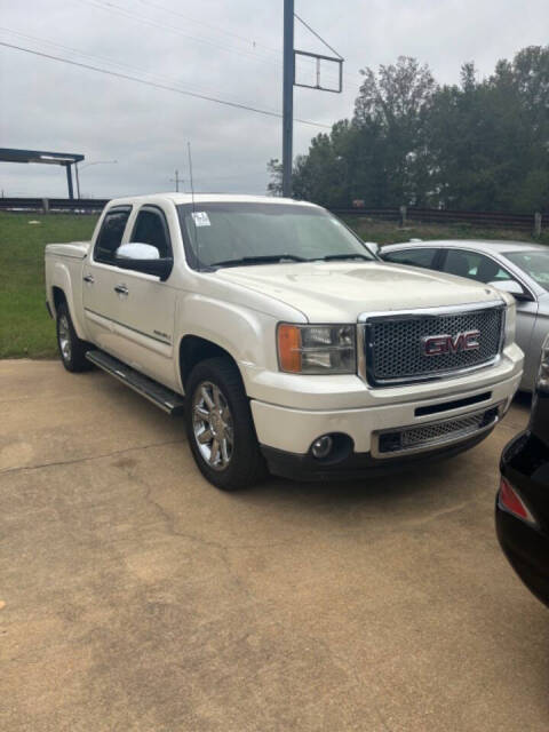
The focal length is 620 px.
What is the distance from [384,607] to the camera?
2730mm

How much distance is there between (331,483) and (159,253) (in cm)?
208

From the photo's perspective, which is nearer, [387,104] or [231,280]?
[231,280]

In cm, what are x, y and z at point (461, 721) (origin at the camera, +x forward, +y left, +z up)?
(213, -65, -123)

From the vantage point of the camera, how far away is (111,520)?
3512 mm

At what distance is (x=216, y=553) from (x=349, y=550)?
2.26 ft

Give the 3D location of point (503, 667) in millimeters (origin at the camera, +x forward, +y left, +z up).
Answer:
(2387, -888, -1167)

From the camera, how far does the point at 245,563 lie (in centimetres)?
308

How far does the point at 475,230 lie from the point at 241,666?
23.5 m

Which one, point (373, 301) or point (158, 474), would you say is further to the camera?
point (158, 474)

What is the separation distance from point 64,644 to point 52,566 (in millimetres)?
616

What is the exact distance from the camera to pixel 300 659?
7.92 feet

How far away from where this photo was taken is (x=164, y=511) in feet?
11.9

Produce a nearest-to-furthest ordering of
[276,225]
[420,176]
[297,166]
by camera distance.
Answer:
[276,225], [420,176], [297,166]

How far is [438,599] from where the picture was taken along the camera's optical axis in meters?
2.79

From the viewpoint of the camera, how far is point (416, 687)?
2.27 meters

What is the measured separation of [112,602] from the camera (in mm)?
2771

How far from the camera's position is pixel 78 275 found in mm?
6246

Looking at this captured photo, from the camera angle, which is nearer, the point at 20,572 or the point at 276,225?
the point at 20,572

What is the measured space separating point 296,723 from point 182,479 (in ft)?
6.98

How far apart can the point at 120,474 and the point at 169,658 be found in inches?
75.0

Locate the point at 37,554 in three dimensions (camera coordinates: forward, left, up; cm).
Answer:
(316, 122, -96)

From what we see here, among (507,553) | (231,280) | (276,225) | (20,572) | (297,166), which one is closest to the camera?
(507,553)
